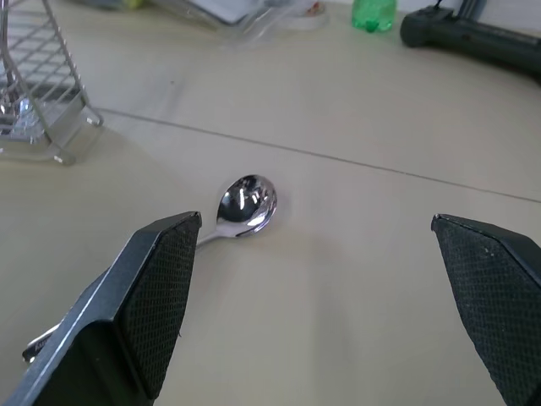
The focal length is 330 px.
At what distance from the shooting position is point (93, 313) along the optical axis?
0.186 ft

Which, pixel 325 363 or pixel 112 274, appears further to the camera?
pixel 325 363

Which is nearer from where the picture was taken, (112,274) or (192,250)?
(112,274)

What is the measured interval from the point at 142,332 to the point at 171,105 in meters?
0.309

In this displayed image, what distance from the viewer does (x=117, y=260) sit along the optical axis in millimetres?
68

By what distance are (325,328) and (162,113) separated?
25.0 centimetres

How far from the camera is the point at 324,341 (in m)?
0.182

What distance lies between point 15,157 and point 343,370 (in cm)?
29.6

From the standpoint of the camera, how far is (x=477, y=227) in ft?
0.276

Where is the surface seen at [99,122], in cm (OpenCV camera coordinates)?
(-15.6, -7.5, 30.9)

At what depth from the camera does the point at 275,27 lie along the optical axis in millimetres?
478

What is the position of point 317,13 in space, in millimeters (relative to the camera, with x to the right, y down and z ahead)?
(81, -298, 520)

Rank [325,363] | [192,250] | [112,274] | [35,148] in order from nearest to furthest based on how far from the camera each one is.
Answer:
1. [112,274]
2. [192,250]
3. [325,363]
4. [35,148]

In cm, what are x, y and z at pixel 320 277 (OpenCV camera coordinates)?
(3.4, 4.7, 21.0)

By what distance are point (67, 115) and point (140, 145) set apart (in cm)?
6.4

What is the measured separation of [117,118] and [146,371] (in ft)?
0.993

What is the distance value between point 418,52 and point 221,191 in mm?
382

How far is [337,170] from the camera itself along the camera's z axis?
283 millimetres

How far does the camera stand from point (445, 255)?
97 millimetres

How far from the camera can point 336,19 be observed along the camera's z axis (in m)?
0.523

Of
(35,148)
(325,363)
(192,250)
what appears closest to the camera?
(192,250)

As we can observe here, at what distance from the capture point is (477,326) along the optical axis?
0.258 ft

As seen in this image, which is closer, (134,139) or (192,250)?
(192,250)
